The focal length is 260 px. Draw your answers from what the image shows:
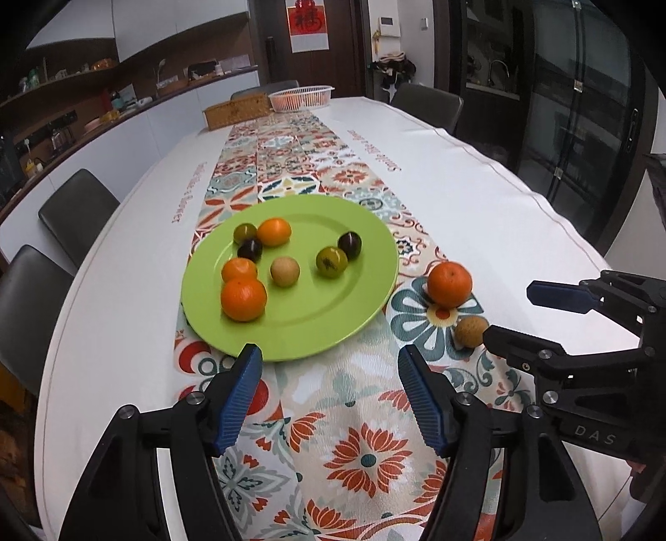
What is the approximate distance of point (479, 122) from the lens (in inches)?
62.44

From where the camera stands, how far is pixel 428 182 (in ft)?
1.197

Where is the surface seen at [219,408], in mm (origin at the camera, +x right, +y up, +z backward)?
(-37, -42, -72)

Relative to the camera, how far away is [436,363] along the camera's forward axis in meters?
0.183

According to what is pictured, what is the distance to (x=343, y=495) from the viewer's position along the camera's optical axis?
0.412 feet

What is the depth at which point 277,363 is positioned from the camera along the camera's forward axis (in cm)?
19.5

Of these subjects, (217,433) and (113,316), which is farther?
(113,316)

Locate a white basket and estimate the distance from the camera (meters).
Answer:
(301, 98), 0.761 meters

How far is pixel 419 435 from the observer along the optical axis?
0.148 m

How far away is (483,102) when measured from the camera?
1.447m

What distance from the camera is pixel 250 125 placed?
29.29 inches

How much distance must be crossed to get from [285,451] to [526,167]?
1.627 metres

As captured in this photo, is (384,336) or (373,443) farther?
(384,336)

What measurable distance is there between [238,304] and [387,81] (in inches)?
88.37

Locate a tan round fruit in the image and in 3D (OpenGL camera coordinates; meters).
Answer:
(470, 331), at (0.110, -0.038, -0.176)

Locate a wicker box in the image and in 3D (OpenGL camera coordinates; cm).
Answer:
[237,112], at (-35.8, 66.0, -78.6)

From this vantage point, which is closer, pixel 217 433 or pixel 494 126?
pixel 217 433

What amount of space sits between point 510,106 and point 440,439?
2693 millimetres

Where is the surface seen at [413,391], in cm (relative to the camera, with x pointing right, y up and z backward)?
(3.4, -4.5, -9.5)

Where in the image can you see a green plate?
(333, 316)

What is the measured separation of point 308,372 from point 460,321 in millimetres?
128
